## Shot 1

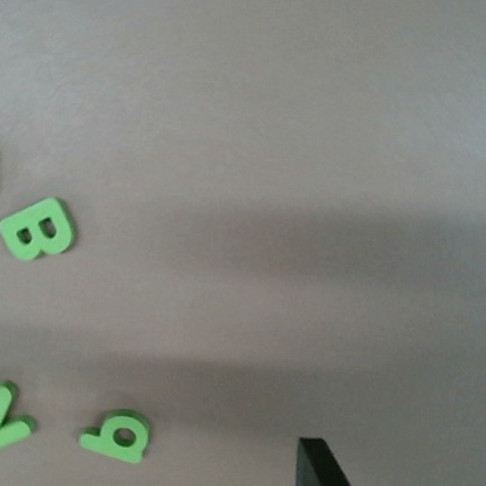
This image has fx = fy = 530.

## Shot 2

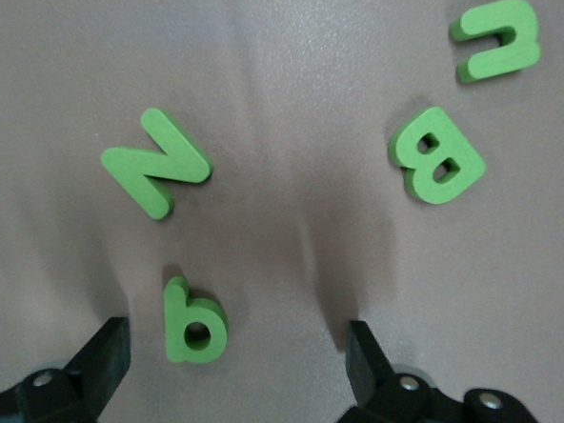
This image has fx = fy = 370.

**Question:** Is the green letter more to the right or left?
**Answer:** right

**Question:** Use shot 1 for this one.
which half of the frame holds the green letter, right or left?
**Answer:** left

